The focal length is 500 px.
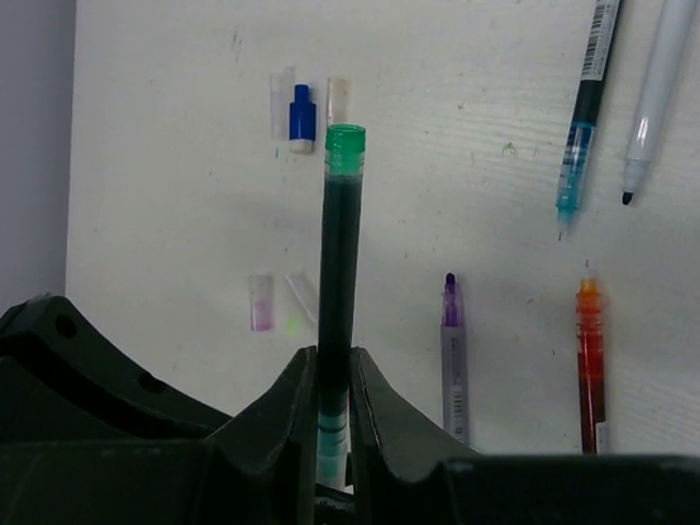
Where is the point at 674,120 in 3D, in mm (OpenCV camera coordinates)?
(119, -52, 184)

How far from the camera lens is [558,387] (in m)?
0.22

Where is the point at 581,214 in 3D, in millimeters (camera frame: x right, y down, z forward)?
(96, -20, 207)

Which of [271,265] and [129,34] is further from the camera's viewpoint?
[129,34]

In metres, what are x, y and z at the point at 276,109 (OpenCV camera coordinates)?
(-0.048, -0.100, 0.323)

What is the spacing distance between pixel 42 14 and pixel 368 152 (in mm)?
481

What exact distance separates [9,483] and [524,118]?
0.740ft

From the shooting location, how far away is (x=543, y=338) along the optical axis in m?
0.22

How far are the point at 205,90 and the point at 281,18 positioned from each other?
0.09 meters

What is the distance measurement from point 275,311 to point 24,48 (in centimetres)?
44.8

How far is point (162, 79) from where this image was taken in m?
0.42

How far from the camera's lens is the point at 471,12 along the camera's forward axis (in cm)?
23.3

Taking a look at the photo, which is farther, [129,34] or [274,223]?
[129,34]

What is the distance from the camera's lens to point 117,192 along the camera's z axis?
0.48 meters

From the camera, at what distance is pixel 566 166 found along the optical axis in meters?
0.20

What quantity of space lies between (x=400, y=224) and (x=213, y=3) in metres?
0.23

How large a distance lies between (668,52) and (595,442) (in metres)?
0.15

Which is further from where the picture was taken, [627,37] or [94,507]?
[627,37]

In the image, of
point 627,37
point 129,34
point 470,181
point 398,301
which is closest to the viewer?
point 627,37

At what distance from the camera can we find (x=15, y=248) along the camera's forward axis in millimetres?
579

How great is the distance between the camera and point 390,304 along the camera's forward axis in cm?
27.5

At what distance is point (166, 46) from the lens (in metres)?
0.41

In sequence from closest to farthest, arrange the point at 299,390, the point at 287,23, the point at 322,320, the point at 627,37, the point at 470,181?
the point at 299,390, the point at 322,320, the point at 627,37, the point at 470,181, the point at 287,23
